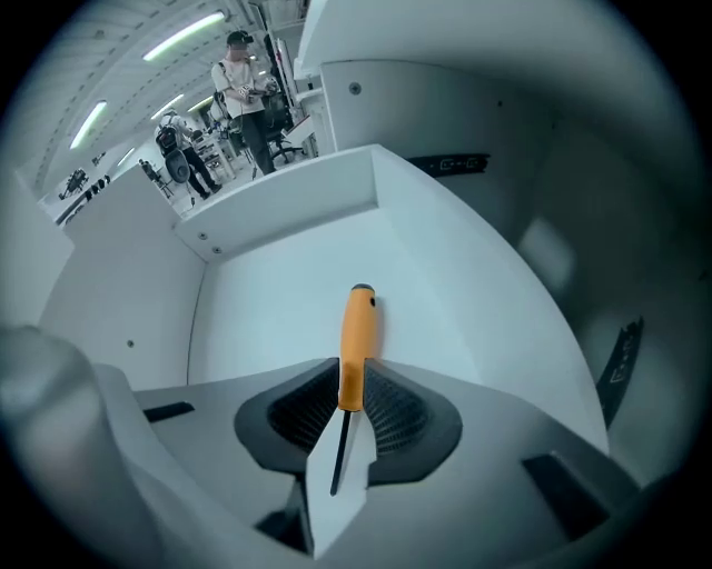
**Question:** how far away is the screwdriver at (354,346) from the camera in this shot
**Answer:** 123 mm.

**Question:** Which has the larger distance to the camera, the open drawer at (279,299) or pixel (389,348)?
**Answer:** the open drawer at (279,299)

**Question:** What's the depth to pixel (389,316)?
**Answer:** I'd estimate 143 mm.

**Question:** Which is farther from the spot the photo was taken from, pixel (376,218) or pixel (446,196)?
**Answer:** Pixel (376,218).

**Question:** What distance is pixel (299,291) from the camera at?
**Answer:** Around 172 mm.

